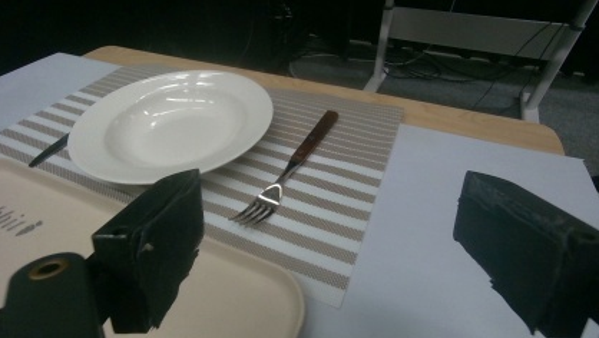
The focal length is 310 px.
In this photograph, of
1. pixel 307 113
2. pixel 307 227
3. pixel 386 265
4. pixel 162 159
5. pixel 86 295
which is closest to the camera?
pixel 86 295

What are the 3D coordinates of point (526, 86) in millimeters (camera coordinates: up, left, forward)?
(444, -1222, 1671)

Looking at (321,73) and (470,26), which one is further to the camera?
(321,73)

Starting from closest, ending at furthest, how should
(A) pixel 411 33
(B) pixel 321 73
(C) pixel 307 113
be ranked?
1. (C) pixel 307 113
2. (A) pixel 411 33
3. (B) pixel 321 73

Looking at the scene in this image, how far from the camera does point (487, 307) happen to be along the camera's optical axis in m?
0.219

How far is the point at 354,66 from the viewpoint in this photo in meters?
1.903

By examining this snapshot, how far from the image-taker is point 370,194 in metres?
0.298

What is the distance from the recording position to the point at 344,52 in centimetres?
167.3

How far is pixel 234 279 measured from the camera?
233 mm

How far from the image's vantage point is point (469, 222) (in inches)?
3.43

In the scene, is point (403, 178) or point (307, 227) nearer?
point (307, 227)

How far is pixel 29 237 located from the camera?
0.263 metres

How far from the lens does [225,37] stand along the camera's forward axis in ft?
4.909

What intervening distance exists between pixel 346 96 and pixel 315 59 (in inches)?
64.03

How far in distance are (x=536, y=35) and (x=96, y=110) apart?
63.03 inches

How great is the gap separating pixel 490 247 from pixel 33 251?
32.2cm

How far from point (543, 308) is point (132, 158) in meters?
0.344

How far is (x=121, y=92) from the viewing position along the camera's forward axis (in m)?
0.379

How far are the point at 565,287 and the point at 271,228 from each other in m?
0.224

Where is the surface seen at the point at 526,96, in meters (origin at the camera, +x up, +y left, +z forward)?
(0.360, -1.129, 1.544)

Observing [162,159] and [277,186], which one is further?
[162,159]

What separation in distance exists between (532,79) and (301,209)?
2001 millimetres

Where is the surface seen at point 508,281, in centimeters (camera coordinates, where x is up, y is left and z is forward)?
(-2.7, -5.0, 7.5)
